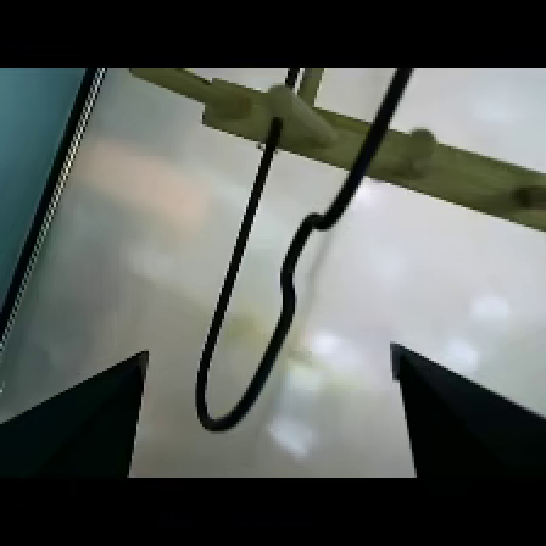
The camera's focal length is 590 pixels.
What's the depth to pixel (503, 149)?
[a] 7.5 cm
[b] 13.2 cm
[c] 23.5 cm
[c]
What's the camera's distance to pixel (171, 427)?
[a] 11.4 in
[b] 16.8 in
[a]
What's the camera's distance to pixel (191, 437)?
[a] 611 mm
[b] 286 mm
[b]
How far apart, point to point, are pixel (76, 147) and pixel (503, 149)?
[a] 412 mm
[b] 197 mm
[b]
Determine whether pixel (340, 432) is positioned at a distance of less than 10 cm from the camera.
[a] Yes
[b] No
[b]
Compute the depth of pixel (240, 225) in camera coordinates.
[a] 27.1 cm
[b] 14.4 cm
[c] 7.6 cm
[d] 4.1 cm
[a]
